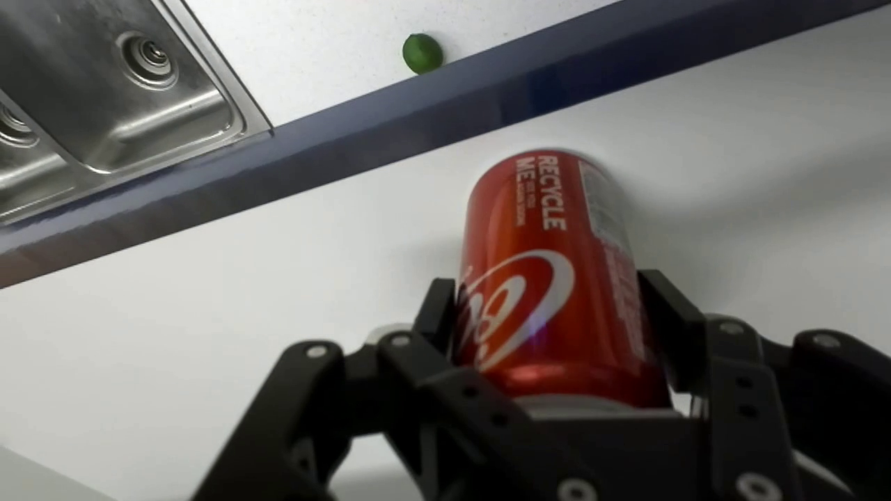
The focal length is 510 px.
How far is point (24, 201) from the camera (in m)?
1.09
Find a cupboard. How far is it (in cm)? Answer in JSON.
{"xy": [306, 269], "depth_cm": 22.6}
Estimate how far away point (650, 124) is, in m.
0.18
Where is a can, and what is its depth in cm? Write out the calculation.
Position in the image: (532, 230)
Opposite edges: (460, 274), (637, 279)
Span in the image = √((637 - 460)² + (279 - 274)²) = 177 px
Actual span ≈ 5.2 cm
Depth = focal length × actual span / span in the image = 510 × 5.2 / 177 = 15.0 cm
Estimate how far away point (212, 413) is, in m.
0.31
